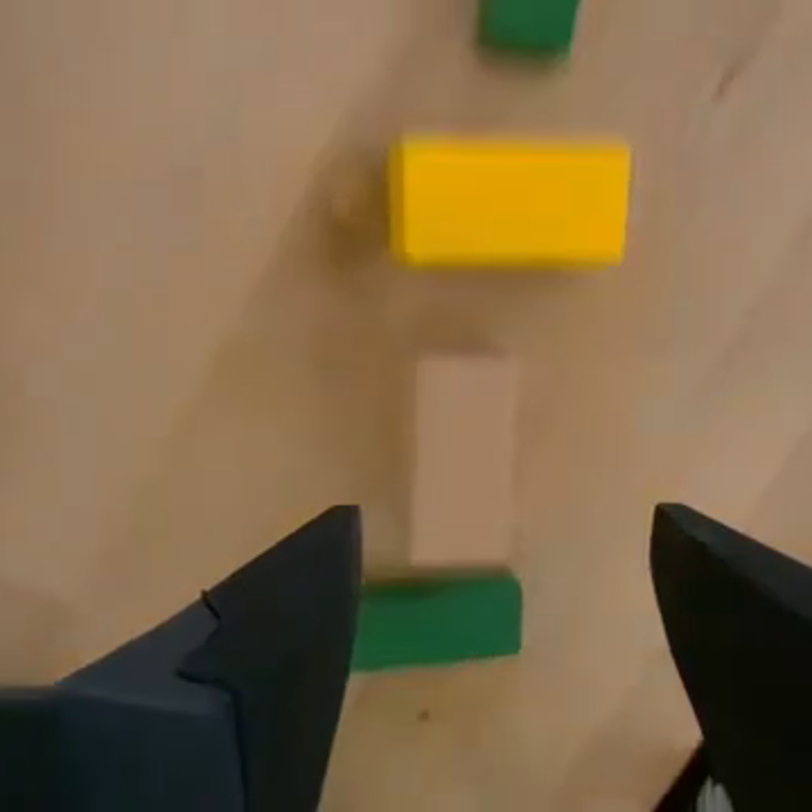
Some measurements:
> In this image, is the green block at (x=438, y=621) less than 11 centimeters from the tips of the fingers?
No.
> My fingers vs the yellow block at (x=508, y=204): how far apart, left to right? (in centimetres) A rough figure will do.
1 centimeter right.
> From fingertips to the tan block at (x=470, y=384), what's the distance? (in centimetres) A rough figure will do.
Around 14 centimeters.
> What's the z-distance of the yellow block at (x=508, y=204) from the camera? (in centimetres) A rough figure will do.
Around 20 centimeters.
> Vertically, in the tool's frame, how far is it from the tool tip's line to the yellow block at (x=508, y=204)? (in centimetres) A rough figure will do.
4 centimeters up.
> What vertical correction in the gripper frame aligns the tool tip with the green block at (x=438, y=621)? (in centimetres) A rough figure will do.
Move the gripper 10 centimeters down.
